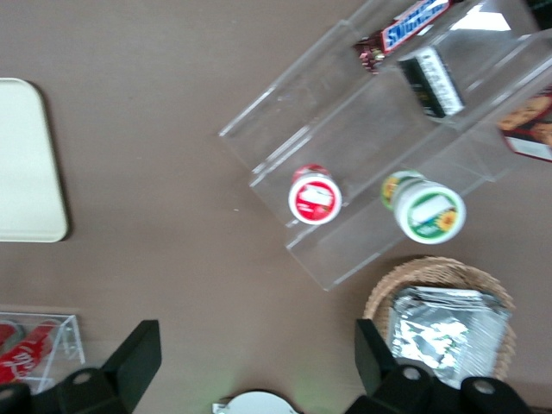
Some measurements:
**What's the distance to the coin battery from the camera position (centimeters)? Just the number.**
Not in frame.

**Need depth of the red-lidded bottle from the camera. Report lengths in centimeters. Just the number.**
36.0

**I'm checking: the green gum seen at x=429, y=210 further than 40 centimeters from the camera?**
No.

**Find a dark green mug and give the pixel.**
Not in this picture.

